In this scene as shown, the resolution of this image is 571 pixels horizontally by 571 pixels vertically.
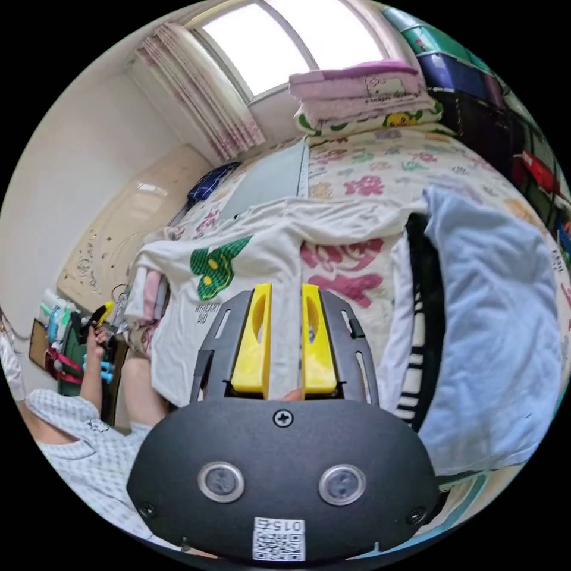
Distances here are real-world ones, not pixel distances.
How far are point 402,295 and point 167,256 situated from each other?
1355 mm

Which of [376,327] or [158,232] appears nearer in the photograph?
[376,327]

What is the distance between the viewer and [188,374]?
628 mm

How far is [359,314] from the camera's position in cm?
48.2

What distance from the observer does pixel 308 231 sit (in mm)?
714

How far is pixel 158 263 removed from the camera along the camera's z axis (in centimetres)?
103.3

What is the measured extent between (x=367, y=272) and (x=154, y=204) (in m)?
2.804

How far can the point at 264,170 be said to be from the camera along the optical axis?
1497mm

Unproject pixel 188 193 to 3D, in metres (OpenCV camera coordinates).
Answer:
(-1.513, -1.542, 2.141)

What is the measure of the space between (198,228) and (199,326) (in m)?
1.154

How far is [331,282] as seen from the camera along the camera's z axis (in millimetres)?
587

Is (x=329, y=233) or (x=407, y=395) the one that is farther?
(x=329, y=233)

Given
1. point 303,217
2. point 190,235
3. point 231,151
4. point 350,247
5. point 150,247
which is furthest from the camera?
point 231,151

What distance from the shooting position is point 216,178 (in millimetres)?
2136

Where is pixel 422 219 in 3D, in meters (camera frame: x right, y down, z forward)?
(0.356, -0.182, 0.318)

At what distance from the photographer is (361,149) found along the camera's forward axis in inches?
37.85

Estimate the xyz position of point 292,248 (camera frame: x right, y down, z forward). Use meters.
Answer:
(0.040, -0.184, 0.707)

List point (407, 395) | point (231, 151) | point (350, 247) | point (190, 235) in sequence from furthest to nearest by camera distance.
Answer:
point (231, 151), point (190, 235), point (350, 247), point (407, 395)

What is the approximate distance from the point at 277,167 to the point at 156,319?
5.532 feet

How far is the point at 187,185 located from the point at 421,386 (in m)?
3.421

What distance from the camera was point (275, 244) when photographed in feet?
2.428

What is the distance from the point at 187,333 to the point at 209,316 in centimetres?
17.0

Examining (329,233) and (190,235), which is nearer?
(329,233)
